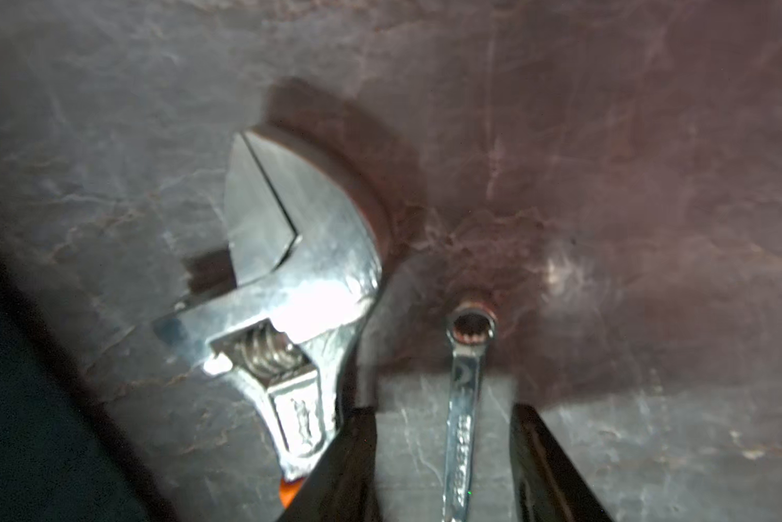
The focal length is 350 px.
### alignment move for the slim wrench at [469, 320]?
1: right 0.7 centimetres; down 2.9 centimetres
2: right 0.7 centimetres; up 2.9 centimetres
2: right 0.7 centimetres; up 2.9 centimetres

### Using the camera on the wrist, should the hand be nudged up or down to point right at the adjustable wrench at [272, 335]?
1: up
2: down
1: up

### How far ahead of the fingertips, along the approach axis, is the slim wrench at [469, 320]?
0.8 centimetres.

### My fingers vs the adjustable wrench at [272, 335]: how far apart, left to right?
1: left 3.8 centimetres
2: right 3.8 centimetres
1: left 3.8 centimetres

